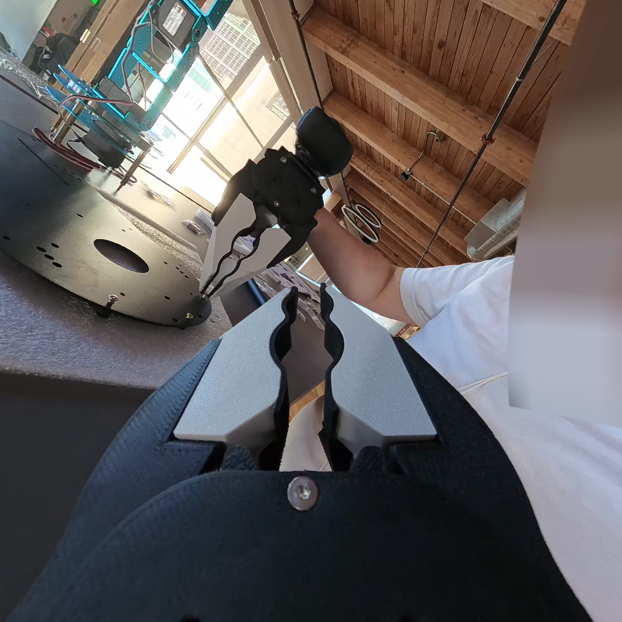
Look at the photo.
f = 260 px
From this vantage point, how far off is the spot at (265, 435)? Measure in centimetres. 7.2 cm.
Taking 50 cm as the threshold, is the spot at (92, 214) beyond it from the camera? No.
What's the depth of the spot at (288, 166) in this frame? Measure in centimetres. 25.7 cm.
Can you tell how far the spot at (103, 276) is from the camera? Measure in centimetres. 17.1 cm.
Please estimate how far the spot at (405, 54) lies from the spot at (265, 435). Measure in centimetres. 413.3 cm.
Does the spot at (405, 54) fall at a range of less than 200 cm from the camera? No.
